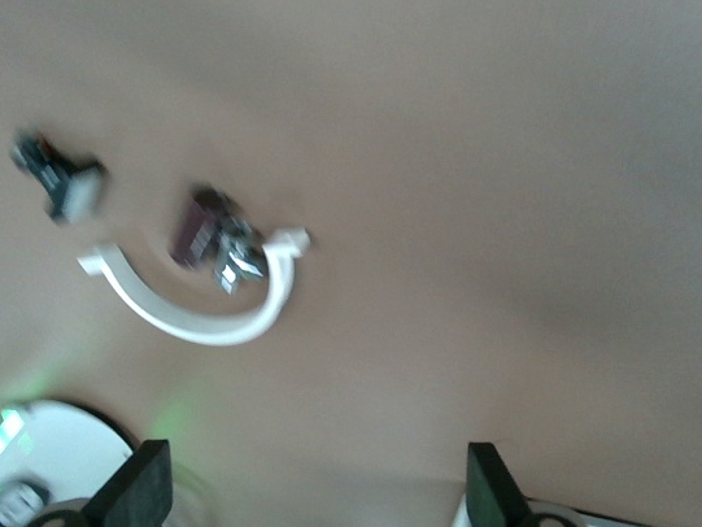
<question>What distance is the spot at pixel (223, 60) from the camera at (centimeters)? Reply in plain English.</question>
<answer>The camera sees the spot at pixel (223, 60) at a depth of 32.2 centimeters.</answer>
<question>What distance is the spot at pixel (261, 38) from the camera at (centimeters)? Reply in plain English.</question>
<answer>The camera sees the spot at pixel (261, 38) at a depth of 31.0 centimeters.</answer>
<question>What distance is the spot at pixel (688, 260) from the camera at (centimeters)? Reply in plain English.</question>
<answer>The camera sees the spot at pixel (688, 260) at a depth of 33.2 centimeters.</answer>
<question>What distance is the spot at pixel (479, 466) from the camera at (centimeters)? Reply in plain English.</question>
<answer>The camera sees the spot at pixel (479, 466) at a depth of 13.2 centimeters.</answer>
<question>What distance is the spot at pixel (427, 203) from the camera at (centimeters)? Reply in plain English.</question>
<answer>The camera sees the spot at pixel (427, 203) at a depth of 34.7 centimeters.</answer>
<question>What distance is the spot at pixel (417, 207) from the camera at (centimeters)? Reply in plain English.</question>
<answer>The camera sees the spot at pixel (417, 207) at a depth of 35.0 centimeters.</answer>
